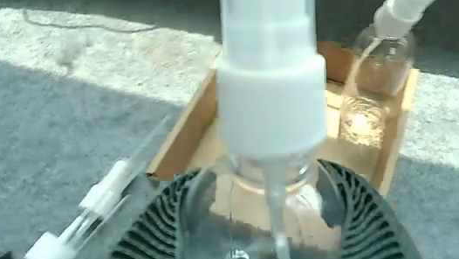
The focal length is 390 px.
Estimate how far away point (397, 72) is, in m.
0.272
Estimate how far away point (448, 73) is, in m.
0.355
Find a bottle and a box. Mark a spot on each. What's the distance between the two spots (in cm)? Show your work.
Bottle: at (382, 61), depth ≈ 26.2 cm
Box: at (193, 145), depth ≈ 30.4 cm
Difference in the image plane ≈ 14.8 cm
Depth difference = 30.4 - 26.2 = 4.2 cm
Straight-line distance = sqrt(difference in the image plane^2 + depth difference^2) = sqrt(14.8^2 + 4.2^2) = 15.4 cm
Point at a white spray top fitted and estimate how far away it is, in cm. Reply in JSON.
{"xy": [270, 66], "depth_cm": 8.4}
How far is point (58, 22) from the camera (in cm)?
40.1
